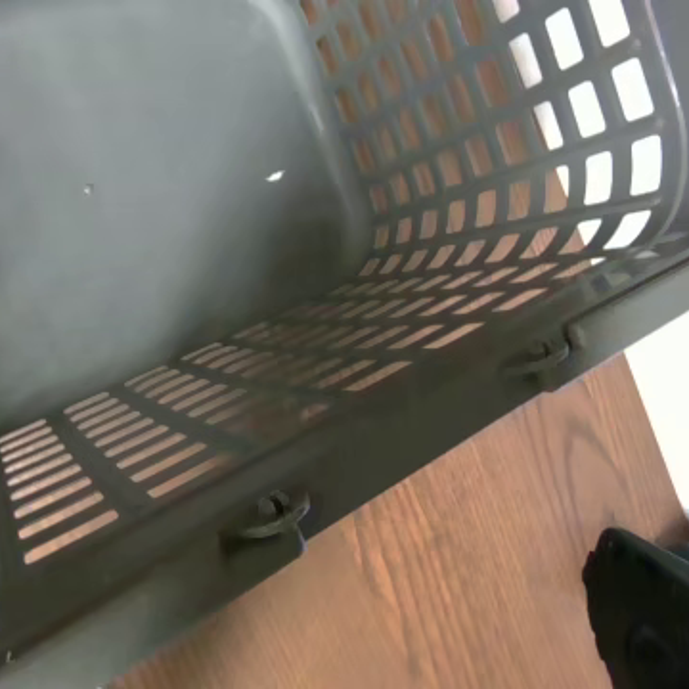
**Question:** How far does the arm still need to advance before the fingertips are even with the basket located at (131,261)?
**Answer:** 12.5in

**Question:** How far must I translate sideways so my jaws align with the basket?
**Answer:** Left 3.9in

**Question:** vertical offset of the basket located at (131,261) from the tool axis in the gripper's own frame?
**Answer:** Down 2.2in

